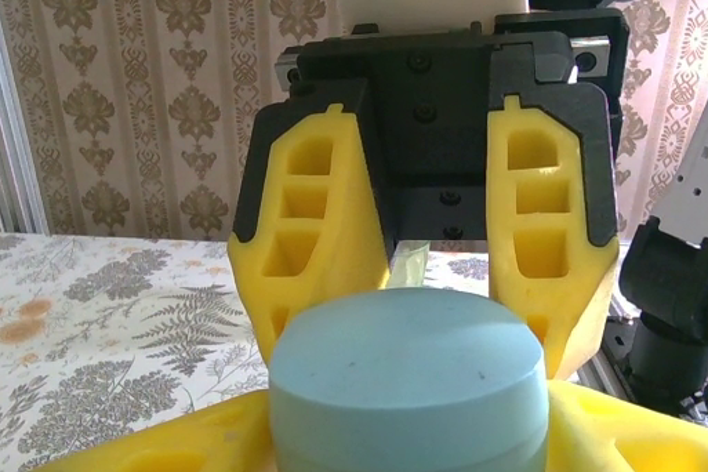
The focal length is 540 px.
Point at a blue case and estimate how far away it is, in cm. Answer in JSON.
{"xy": [409, 416], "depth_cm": 6.1}
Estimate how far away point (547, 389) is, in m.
0.082
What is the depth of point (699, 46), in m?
0.664
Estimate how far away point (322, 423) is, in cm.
6.3
